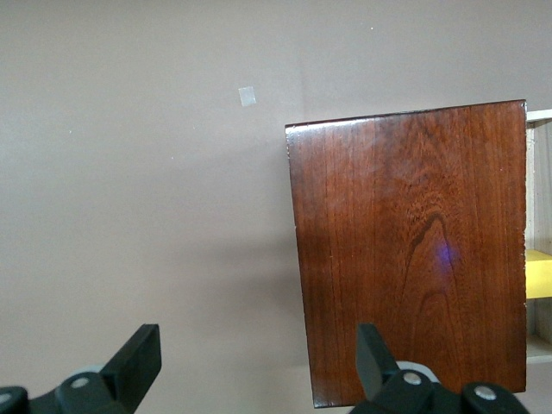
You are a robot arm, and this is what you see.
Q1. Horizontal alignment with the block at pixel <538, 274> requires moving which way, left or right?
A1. right

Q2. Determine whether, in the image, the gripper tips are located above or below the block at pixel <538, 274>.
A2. below

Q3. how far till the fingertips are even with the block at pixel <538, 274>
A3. 238 mm

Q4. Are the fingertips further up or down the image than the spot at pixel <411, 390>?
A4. up

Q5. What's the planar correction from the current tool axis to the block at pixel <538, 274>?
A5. right 327 mm and down 37 mm

